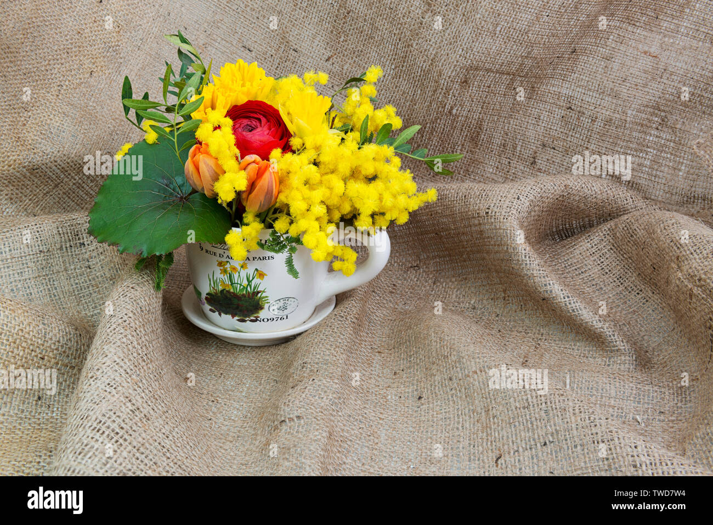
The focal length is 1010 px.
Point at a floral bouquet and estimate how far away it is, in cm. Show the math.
Position in the image: (257, 168)
Endpoints: (106, 180), (457, 154)
Apparent size = sqrt((457 - 106)^2 + (180 - 154)^2) = 352 px
Actual size ≈ 27.2 cm
Depth = focal length * actual size / apparent size = 1010 * 27.2 / 352 = 78.0 cm
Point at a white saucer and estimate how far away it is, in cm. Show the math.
Position in the image: (246, 336)
Endpoints: (183, 313), (326, 316)
Apparent size = sqrt((326 - 183)^2 + (316 - 313)^2) = 143 px
Actual size ≈ 12.2 cm
Depth = focal length * actual size / apparent size = 1010 * 12.2 / 143 = 86.2 cm
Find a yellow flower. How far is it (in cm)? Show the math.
Position in the image: (234, 88)
Endpoints: (191, 113), (264, 73)
Apparent size = sqrt((264 - 191)^2 + (113 - 73)^2) = 83 px
Actual size ≈ 6.6 cm
Depth = focal length * actual size / apparent size = 1010 * 6.6 / 83 = 80.3 cm
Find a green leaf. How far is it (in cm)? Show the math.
Position in the image: (154, 204)
Endpoints: (95, 201), (228, 213)
Apparent size = sqrt((228 - 95)^2 + (213 - 201)^2) = 134 px
Actual size ≈ 10.4 cm
Depth = focal length * actual size / apparent size = 1010 * 10.4 / 134 = 78.4 cm
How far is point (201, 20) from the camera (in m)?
1.056
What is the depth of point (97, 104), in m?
0.983
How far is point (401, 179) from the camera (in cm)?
79.7
